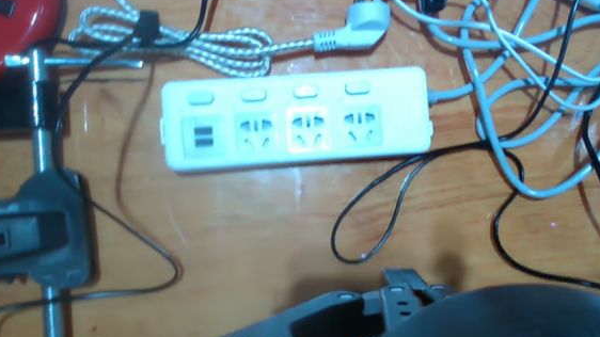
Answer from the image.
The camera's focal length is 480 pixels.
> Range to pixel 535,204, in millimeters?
415 millimeters
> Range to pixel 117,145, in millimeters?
416 millimeters
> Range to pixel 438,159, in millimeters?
417 millimeters
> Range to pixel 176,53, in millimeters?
413 millimeters
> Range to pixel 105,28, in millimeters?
408 millimeters
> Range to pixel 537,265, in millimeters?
413 millimeters
